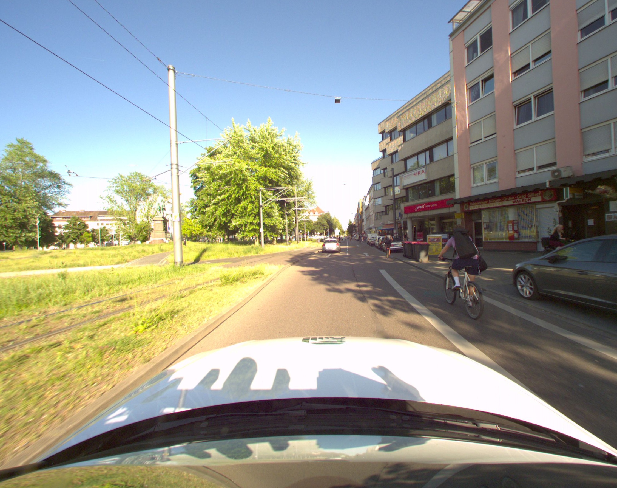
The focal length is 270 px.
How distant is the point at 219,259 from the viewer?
22.7 m

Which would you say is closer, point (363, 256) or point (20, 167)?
point (363, 256)

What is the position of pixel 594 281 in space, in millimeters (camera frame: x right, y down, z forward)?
(4764, 612, 4233)

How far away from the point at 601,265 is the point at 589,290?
467mm

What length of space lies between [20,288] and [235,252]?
17.1 metres

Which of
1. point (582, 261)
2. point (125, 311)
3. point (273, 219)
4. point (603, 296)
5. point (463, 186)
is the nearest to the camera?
point (603, 296)

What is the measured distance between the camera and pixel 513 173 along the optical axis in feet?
51.7

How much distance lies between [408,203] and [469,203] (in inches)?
610

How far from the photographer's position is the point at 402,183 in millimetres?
34875

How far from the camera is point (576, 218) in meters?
13.6

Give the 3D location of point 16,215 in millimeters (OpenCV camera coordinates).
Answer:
(-51428, -5021, 49193)

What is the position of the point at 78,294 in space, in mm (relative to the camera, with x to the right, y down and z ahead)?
(-6834, 1480, 8301)

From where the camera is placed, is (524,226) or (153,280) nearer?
(153,280)

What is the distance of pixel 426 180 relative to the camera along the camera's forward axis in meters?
30.8

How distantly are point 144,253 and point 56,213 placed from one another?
1886 inches

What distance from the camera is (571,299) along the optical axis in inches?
183

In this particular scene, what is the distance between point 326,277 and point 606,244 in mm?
7469

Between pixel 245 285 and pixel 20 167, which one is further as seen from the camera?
pixel 20 167

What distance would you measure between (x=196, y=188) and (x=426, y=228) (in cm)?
3954

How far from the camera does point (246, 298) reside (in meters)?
6.50

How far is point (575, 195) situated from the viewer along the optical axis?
12.3 m

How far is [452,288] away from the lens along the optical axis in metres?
5.53

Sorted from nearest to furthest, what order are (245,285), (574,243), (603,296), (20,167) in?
(603,296) → (574,243) → (245,285) → (20,167)
